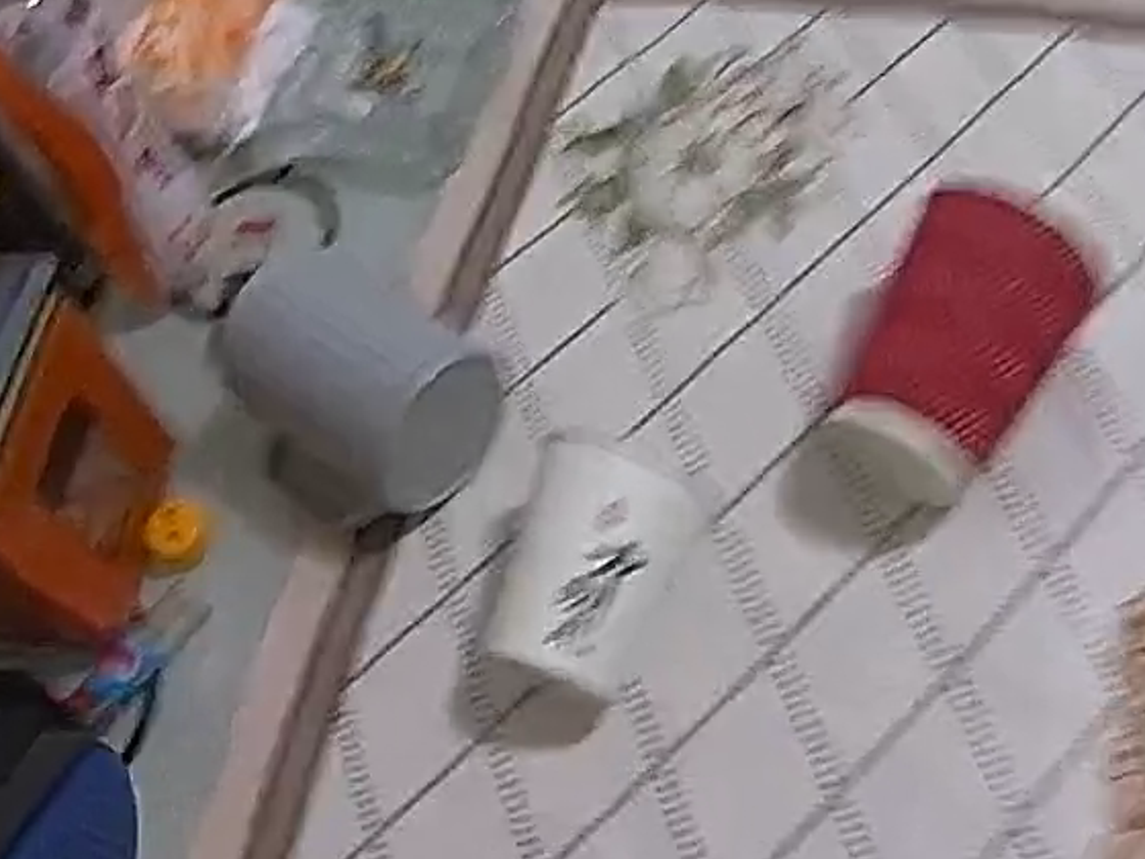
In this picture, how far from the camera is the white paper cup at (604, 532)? Estimated at 43.5cm.
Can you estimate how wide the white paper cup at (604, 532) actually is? Around 5.6cm across.
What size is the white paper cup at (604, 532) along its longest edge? 8.4cm, roughly.
